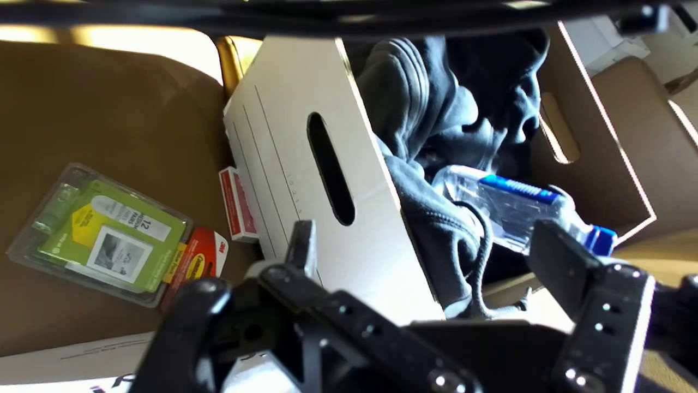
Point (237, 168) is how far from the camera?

50 centimeters

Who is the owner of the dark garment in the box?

The photo cannot tell.

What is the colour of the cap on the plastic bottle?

Blue.

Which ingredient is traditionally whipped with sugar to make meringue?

Egg whites.

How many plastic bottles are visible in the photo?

One.

